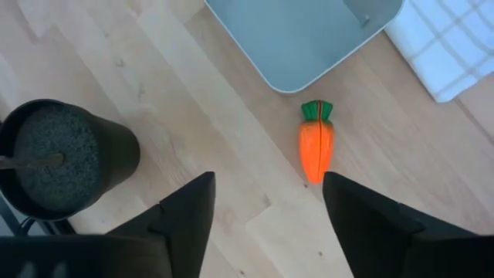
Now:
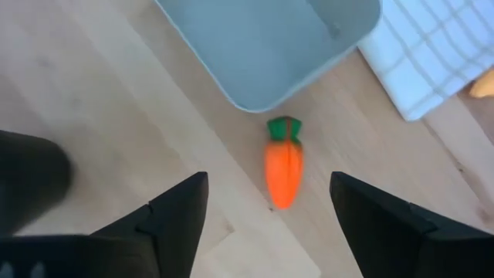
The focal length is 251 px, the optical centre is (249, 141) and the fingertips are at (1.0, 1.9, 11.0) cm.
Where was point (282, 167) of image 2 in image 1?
[314, 147]
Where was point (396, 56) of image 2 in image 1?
[424, 41]
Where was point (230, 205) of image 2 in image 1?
[268, 181]
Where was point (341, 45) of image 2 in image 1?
[368, 32]
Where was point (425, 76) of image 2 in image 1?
[457, 57]
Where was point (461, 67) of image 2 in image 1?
out of view
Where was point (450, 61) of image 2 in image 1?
[485, 42]
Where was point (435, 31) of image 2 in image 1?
[469, 13]
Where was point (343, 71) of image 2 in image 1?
[371, 56]
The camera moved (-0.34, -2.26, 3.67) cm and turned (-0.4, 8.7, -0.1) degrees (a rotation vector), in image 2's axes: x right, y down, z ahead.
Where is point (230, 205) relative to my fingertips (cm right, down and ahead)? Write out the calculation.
In image 1: (268, 181)
Lens distortion: small
Without the rotation = (268, 181) rotated by (0.4, -8.7, 0.1) degrees = (230, 179)
Parallax in y = 179 - 205 = -26 px
Pixels from centre = 179 - 141 = 38 px
Depth = (focal length * move down - pixels from centre * move ahead) / parallax = (251 * (-2.26) - 38 * 3.67) / (-26) = (-567.26 - 139.46) / (-26) = -706.72 / (-26) = 27.2 cm
Right of the camera = (x - centre x) * depth / focal length = (230 - 249) * 27.2 / 251 = -2.1 cm
Down from the camera = (y - centre y) * depth / focal length = (205 - 141) * 27.2 / 251 = 6.9 cm
Offset = (right, down, depth) - fingertips = (-2.1, 6.9, 27.2) - (1.0, 1.9, 11.0) = (-3.1, 5.0, 16.2) cm
Between the fingers? no
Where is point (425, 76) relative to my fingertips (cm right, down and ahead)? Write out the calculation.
In image 1: (457, 57)
Lens distortion: small
Without the rotation = (457, 57) rotated by (0.4, -8.7, 0.1) degrees = (400, 64)
Parallax in x = 400 - 425 = -25 px
Pixels from centre = 400 - 249 = 151 px
Depth = (focal length * move right - pixels from centre * move ahead) / parallax = (251 * (-0.34) - 151 * 3.67) / (-25) = (-85.34 - 554.17) / (-25) = -639.51 / (-25) = 25.6 cm
Right of the camera ≈ 18.3 cm
Down from the camera ≈ -6.8 cm
Offset = (right, down, depth) - fingertips = (18.3, -6.8, 25.6) - (1.0, 1.9, 11.0) = (17.3, -8.7, 14.6) cm
Between the fingers? no
